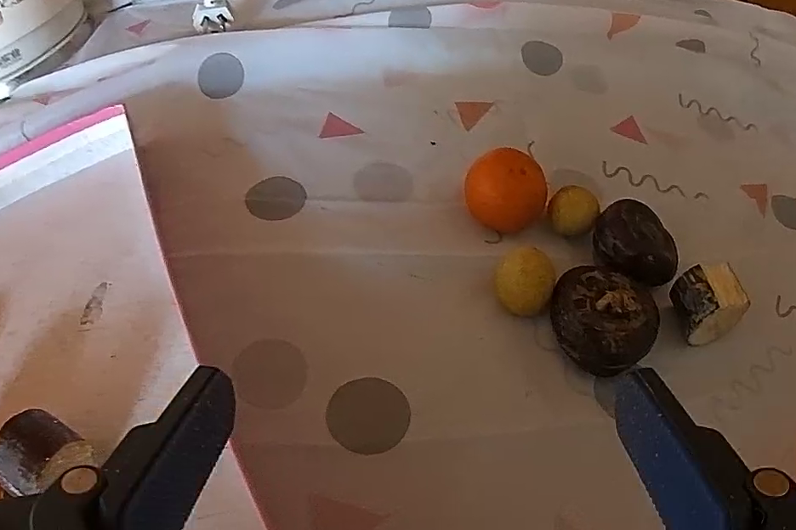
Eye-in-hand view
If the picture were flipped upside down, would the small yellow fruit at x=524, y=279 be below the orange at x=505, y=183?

No

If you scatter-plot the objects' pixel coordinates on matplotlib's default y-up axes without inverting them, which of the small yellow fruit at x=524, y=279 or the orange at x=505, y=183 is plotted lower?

The orange

